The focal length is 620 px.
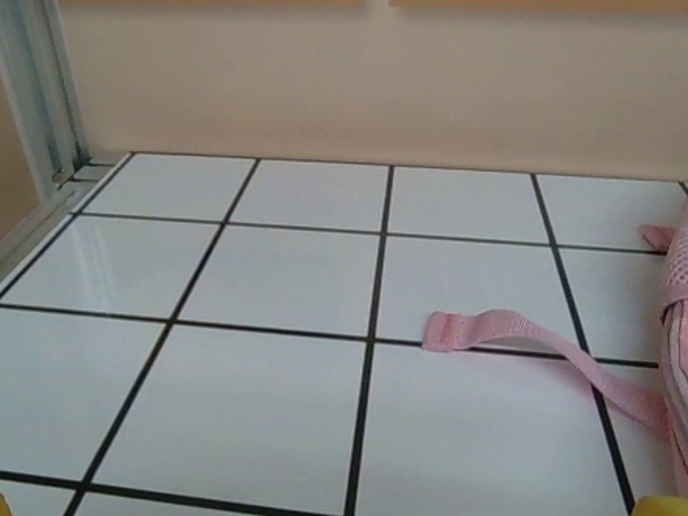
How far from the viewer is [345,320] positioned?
30.7 cm

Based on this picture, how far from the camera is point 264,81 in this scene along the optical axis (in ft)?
1.562

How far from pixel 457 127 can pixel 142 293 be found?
0.274 metres

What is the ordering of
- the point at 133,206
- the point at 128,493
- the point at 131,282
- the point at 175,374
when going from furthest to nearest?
the point at 133,206
the point at 131,282
the point at 175,374
the point at 128,493

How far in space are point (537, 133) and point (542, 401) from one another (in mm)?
267

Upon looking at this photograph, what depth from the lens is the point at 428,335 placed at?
296mm

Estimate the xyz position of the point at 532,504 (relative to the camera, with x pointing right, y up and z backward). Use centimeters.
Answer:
(6.8, -8.9, -21.9)

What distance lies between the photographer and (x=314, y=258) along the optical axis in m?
0.354

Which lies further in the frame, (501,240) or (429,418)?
(501,240)

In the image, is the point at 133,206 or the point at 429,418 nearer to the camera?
the point at 429,418

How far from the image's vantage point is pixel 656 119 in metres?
0.460

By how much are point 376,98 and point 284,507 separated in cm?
33.6

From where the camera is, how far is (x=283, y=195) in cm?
41.9

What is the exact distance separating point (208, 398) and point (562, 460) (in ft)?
0.476

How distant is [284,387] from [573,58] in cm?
32.2

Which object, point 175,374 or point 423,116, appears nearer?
point 175,374

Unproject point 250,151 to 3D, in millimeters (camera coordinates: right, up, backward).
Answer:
(-76, 85, -504)

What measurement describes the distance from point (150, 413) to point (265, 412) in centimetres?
4.8

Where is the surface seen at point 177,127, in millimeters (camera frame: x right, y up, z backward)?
(-135, 106, -501)

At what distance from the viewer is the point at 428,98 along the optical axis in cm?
47.1

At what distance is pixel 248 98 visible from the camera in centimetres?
48.4

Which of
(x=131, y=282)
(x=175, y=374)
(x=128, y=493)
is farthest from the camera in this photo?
(x=131, y=282)

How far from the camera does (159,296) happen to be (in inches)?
12.61
